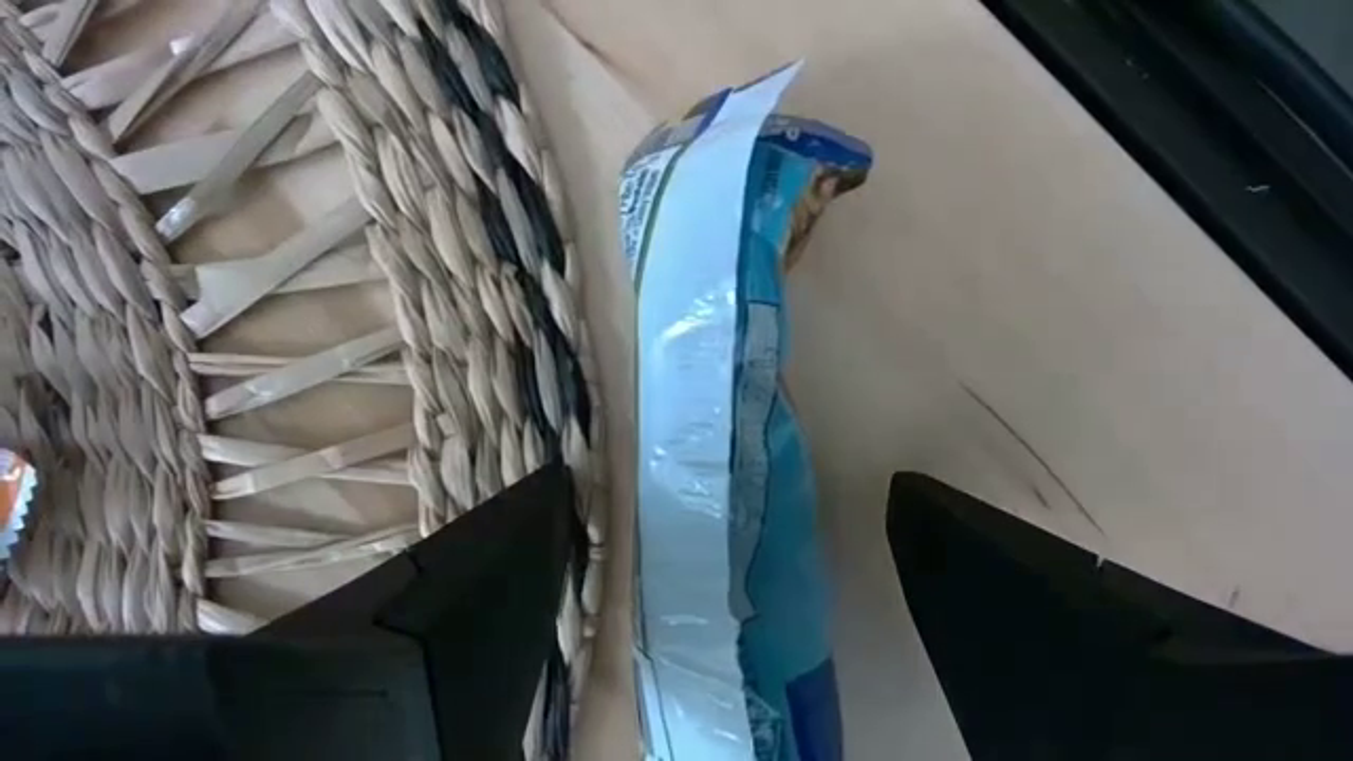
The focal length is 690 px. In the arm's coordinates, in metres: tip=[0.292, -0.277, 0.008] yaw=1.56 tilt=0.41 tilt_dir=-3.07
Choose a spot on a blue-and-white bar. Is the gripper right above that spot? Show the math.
Blue-and-white bar: at (717, 466)
Going straight down, the gripper lands at: (745, 505)
Error right in the image ≈ -0.005 m
Error up in the image ≈ 0.008 m
Image right, in the arm's axes = (cos(yaw), sin(yaw)) = (cos(1.56), sin(1.56)) = (0.011, 1.000)
Image up, in the arm's axes = (-sin(yaw), cos(yaw)) = (-1.000, 0.011)
Move = error right × image right + error up × image up = -0.005 × (0.011, 1.000) + 0.008 × (-1.000, 0.011) = (-0.008, -0.005) m
Target = tip + move = (0.292, -0.277) + (-0.008, -0.005) = (0.284, -0.282) m
Length of the move = √((-0.008)² + (-0.005)²) = 0.009 m
Lined up (within 0.02 m)? 0.009 < 0.02, so yes
